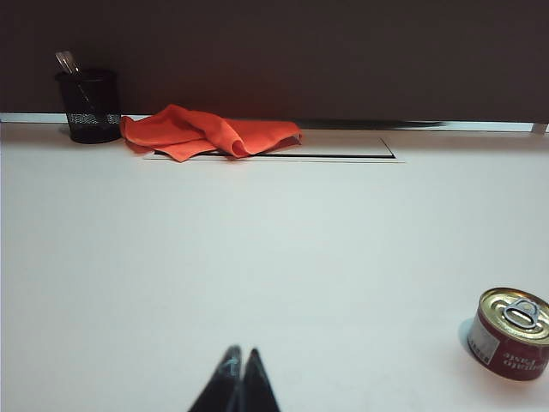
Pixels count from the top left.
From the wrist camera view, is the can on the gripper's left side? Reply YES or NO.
NO
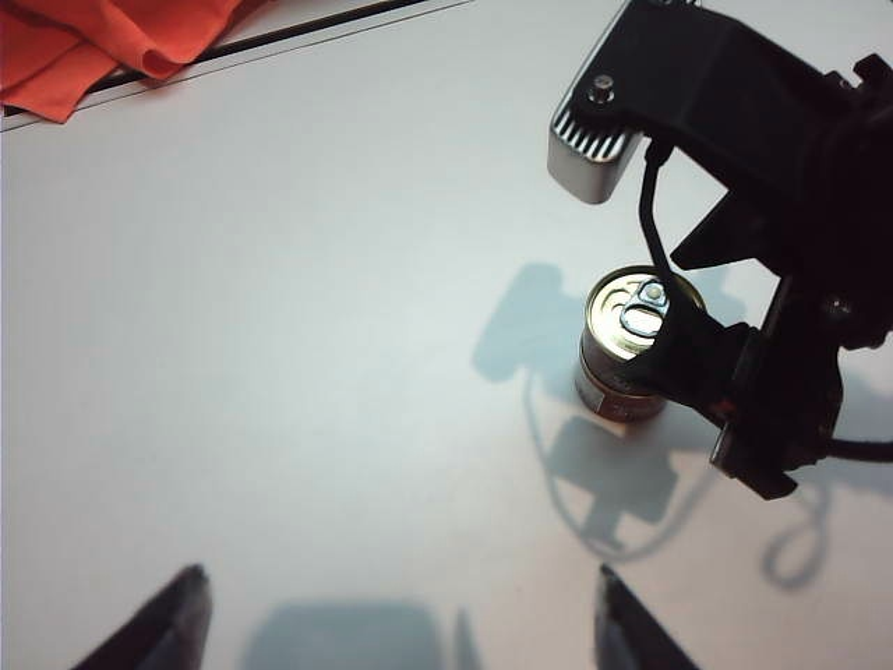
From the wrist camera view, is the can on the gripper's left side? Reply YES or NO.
NO
